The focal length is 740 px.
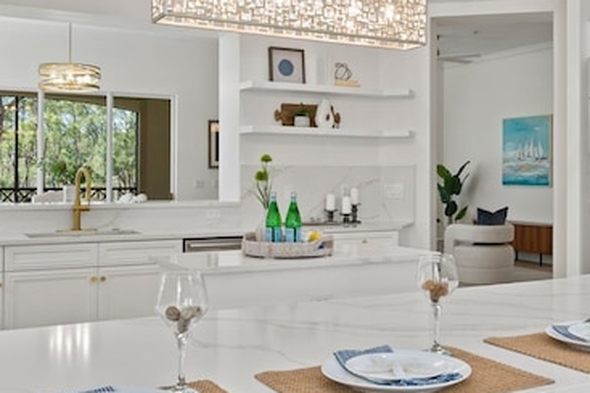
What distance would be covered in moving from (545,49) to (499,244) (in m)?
2.92

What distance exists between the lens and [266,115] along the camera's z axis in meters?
5.34

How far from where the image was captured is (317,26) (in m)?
3.25

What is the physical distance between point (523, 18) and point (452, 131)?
5441mm

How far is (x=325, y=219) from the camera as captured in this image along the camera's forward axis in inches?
214

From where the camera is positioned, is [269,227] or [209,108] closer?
[269,227]

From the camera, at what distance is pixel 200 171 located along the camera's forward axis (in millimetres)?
8931

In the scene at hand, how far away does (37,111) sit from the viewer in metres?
8.46

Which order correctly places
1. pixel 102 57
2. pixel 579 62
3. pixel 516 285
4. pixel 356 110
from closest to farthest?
pixel 516 285
pixel 579 62
pixel 356 110
pixel 102 57

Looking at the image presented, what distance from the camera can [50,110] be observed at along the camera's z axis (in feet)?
28.0

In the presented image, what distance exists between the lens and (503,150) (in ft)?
31.8

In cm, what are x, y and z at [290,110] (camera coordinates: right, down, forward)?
(-3, -62, 532)

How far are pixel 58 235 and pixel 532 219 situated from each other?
643 cm

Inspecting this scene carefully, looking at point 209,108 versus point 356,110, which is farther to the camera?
point 209,108

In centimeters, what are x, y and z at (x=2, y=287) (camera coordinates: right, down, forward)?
(-161, 50, 427)

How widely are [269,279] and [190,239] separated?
1.73 m

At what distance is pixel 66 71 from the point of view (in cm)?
672

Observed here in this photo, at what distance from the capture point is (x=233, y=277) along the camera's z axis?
3043 millimetres

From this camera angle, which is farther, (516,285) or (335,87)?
(335,87)

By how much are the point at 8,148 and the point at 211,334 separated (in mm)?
7318

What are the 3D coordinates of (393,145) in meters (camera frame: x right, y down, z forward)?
(0.76, -0.39, 5.62)

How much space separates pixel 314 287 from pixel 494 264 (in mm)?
4553

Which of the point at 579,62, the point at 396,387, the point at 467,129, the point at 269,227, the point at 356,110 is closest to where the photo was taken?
the point at 396,387
